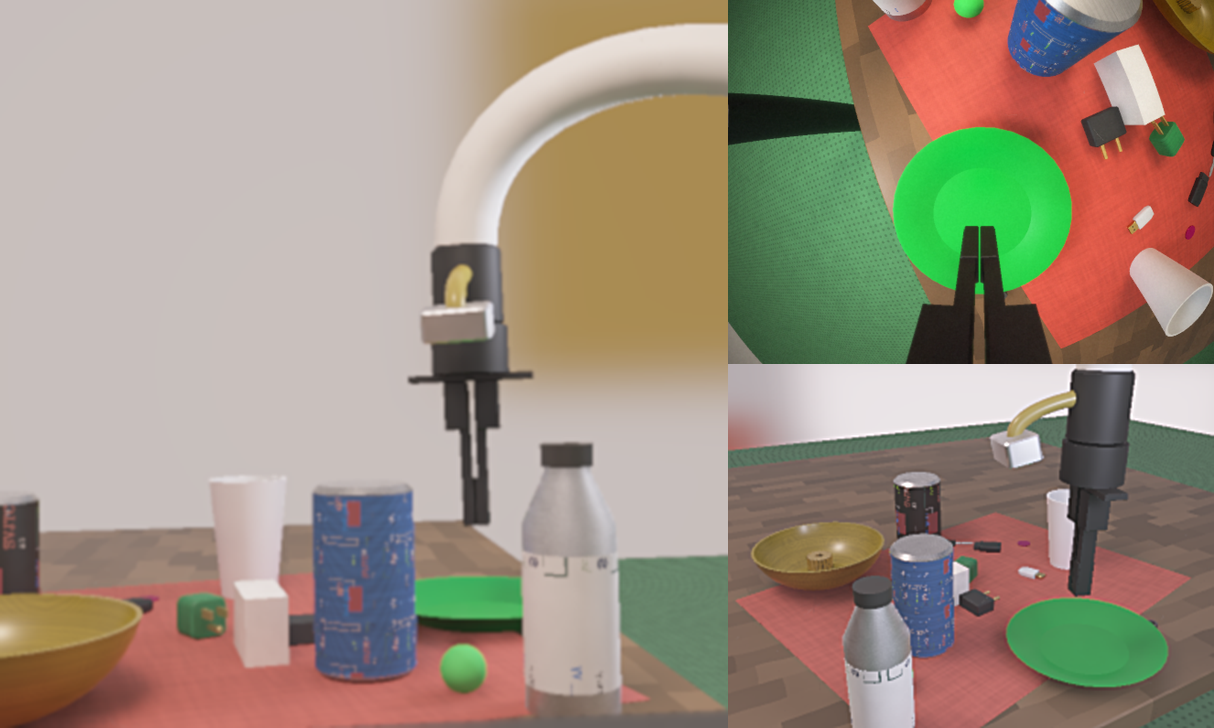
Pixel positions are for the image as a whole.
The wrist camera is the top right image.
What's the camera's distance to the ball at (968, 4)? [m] 0.16 meters
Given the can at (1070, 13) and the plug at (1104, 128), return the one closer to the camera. The can
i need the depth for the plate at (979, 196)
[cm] 22 centimeters
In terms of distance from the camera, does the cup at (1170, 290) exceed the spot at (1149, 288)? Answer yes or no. No
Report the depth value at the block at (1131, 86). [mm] 150 millimeters
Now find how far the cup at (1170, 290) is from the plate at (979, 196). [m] 0.22 meters
